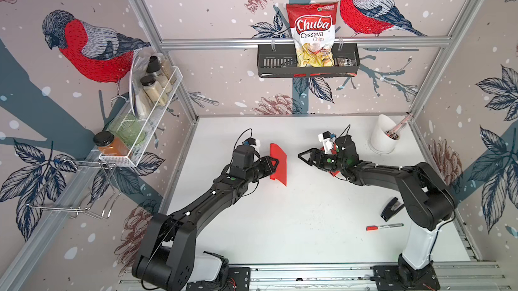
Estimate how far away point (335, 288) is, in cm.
73.5
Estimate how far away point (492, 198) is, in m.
0.791
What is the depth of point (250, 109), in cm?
126.0
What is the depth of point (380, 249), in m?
0.814
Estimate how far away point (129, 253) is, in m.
0.790
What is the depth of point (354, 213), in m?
0.896
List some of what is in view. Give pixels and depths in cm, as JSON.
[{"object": "chrome wire rack", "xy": [79, 186], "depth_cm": 57.1}, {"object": "black wire basket", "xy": [274, 60], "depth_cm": 95.6}, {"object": "green lidded jar", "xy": [125, 125], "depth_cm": 72.6}, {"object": "orange spice jar", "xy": [108, 144], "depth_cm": 60.5}]
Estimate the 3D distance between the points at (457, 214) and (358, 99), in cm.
67.0
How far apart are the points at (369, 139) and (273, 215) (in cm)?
56.9
